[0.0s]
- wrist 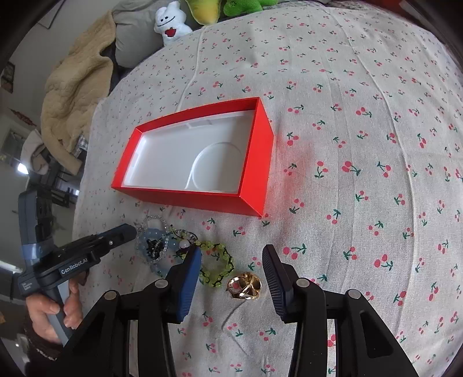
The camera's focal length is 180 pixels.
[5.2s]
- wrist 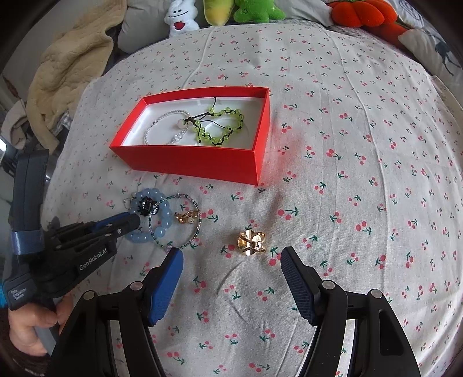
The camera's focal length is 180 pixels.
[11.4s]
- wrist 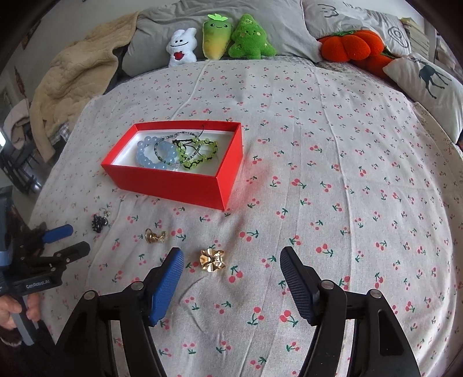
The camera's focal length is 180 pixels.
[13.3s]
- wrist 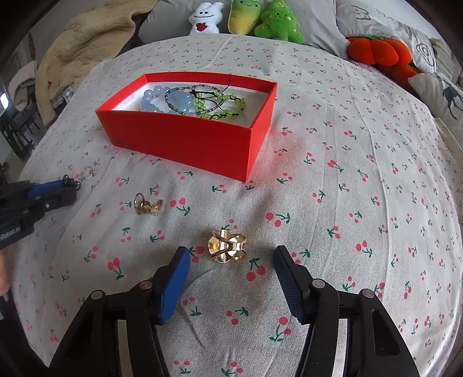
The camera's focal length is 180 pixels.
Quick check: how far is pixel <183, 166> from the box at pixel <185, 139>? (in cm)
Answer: 3.2
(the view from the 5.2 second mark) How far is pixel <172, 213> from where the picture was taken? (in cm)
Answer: 18.9
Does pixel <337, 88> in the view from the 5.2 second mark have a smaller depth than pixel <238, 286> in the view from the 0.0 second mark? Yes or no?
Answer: No.
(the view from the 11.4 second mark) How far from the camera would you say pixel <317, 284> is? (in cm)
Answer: 7.2
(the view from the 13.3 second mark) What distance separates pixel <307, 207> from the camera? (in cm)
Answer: 13.4
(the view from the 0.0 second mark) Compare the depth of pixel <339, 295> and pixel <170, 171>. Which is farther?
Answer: pixel <170, 171>
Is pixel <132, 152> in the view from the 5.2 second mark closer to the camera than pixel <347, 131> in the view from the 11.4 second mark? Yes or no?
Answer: Yes.
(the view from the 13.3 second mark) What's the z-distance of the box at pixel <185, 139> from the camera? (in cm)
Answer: 13.2
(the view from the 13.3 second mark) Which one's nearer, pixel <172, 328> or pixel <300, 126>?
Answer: pixel <172, 328>
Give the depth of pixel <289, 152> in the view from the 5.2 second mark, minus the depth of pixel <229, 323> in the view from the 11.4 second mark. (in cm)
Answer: 5.5
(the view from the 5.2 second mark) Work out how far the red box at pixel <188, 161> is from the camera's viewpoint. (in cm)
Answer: 16.9
